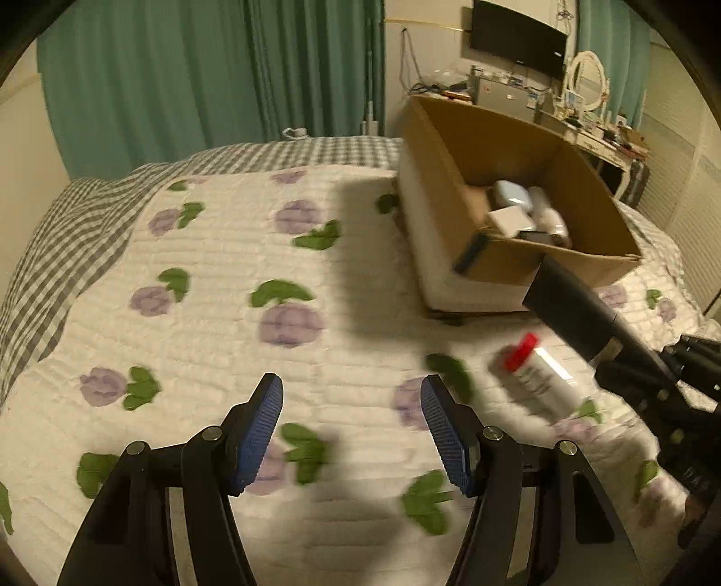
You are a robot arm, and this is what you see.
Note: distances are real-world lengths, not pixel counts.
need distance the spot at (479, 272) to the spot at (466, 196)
4.5 centimeters

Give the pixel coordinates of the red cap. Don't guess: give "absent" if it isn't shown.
(522, 352)

